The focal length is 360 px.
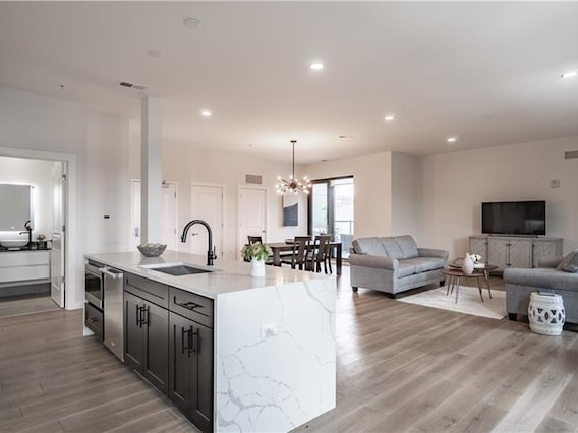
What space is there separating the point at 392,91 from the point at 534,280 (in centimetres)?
284

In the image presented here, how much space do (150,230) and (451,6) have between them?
402cm

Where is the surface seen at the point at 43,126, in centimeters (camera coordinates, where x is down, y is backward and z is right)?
(-120, -489, -328)

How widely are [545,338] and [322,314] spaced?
9.65 ft

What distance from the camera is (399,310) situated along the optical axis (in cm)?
495

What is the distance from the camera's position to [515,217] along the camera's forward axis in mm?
7412

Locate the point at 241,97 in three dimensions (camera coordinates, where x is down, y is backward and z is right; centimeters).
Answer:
(-157, -475, -62)

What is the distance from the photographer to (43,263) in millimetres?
6510

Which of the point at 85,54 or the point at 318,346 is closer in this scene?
the point at 318,346

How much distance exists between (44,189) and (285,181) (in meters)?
5.19

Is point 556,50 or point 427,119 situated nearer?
point 556,50

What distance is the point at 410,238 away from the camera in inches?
282

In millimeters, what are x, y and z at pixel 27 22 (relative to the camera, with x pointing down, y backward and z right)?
(-1566, -2961, -2107)

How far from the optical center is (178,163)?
26.4 ft

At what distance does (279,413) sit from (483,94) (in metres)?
4.44

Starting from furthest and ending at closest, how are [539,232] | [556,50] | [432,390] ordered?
[539,232]
[556,50]
[432,390]

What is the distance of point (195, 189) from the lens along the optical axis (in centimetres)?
841

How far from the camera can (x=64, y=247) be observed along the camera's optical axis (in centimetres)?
519

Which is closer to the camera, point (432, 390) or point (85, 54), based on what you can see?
point (432, 390)

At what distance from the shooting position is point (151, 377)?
2654 millimetres

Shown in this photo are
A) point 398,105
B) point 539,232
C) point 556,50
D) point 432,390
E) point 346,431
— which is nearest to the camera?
point 346,431

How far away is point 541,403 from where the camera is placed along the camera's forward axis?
2.50 m

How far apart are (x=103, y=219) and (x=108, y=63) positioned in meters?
2.69
